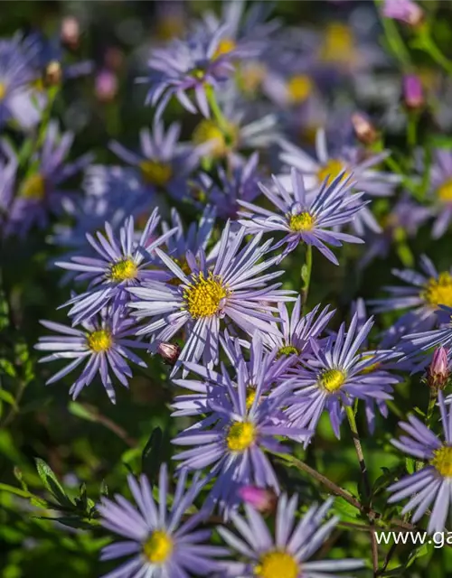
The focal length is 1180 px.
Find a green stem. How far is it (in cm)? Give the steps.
Position in the image: (367, 483)
Edges: (351, 405), (376, 575)
Size in the image = sqrt((376 - 351)^2 + (575 - 405)^2) = 172 px
True size: about 3.9 cm
Depth = focal length * true size / size in the image = 1180 * 3.9 / 172 = 26.8 cm
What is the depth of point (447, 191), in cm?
37.9
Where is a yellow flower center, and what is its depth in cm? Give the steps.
Position in the image: (204, 295)
Edges: (192, 316), (216, 275)
Size in the image = sqrt((216 - 192)^2 + (316 - 275)^2) = 48 px
True size: about 1.2 cm
Depth = focal length * true size / size in the image = 1180 * 1.2 / 48 = 29.5 cm
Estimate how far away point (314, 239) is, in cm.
28.7
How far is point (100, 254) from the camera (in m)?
0.302
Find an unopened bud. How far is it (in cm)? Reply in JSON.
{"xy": [438, 369], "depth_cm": 26.7}
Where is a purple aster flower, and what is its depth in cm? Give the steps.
Position in the image: (211, 297)
Edges: (139, 331), (278, 257)
Size in the image = sqrt((278 - 139)^2 + (331 - 257)^2) = 157 px
True size: about 3.8 cm
Depth = focal length * true size / size in the image = 1180 * 3.8 / 157 = 28.6 cm
